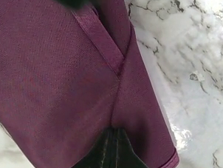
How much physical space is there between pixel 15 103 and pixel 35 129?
0.02 metres

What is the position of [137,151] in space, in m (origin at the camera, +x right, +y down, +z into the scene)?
(0.014, 0.035, 0.151)

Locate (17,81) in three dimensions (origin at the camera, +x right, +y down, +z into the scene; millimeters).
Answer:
(-49, -1, 154)

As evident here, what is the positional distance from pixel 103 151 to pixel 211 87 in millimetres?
72

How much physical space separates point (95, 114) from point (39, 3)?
0.195ft

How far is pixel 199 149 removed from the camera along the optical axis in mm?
166

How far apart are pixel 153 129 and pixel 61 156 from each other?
55mm

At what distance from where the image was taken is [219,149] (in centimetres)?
16.4

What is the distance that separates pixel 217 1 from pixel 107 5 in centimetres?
5.1

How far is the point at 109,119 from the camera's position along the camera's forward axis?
5.88 inches

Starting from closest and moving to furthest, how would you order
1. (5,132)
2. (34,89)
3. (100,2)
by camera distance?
(100,2) < (34,89) < (5,132)

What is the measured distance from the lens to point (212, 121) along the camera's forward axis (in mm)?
158

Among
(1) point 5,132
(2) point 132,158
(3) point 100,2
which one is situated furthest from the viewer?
(1) point 5,132

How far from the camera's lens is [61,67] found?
0.470 feet

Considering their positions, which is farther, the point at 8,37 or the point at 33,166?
the point at 33,166

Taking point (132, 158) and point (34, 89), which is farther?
point (34, 89)

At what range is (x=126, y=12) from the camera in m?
0.14

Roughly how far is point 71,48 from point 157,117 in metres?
0.06

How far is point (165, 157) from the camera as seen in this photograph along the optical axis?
0.524ft

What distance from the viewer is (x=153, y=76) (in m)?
0.15

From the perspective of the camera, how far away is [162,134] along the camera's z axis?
156mm

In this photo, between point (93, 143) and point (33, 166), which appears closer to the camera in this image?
point (93, 143)

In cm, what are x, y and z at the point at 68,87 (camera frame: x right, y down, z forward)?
(-2.2, 0.2, 14.7)
